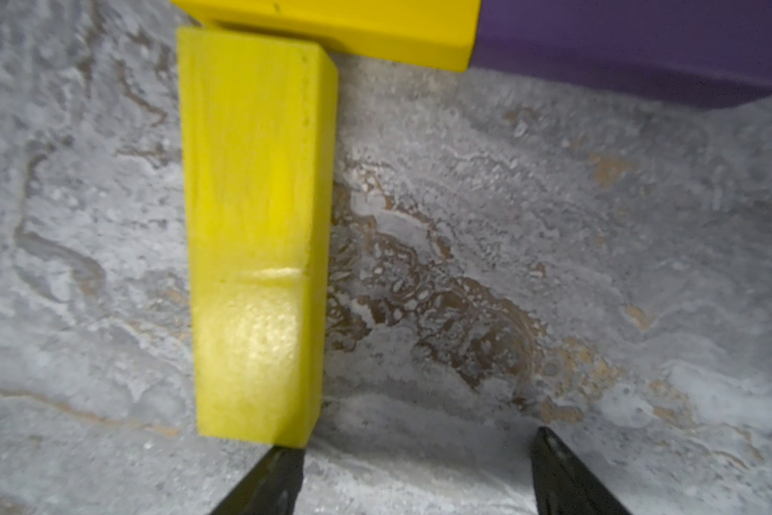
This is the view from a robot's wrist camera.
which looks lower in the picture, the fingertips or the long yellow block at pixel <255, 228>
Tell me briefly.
The fingertips are lower in the picture.
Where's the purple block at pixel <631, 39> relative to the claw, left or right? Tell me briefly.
right
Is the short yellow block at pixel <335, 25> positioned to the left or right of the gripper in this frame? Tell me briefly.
left
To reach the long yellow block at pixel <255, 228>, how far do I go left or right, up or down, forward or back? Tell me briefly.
Travel 3.8 cm left, 6.4 cm up and 0.4 cm forward.
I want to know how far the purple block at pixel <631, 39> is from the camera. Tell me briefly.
6.0 cm, roughly.
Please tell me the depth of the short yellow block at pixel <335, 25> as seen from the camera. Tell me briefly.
Approximately 6.2 cm.
